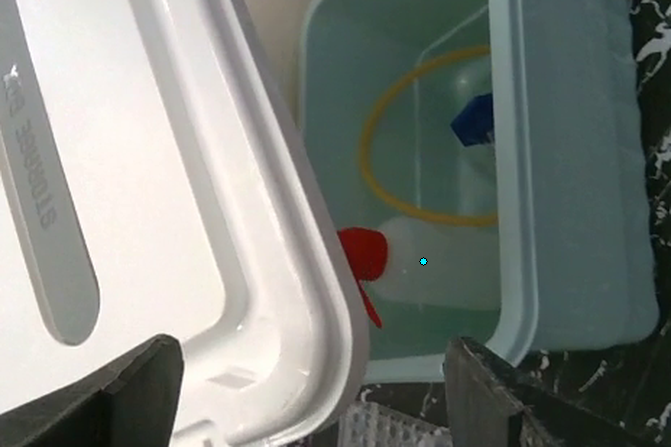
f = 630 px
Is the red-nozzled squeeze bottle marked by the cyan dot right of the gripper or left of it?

Right.

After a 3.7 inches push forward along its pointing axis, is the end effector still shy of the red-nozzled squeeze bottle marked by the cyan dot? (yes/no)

Yes.

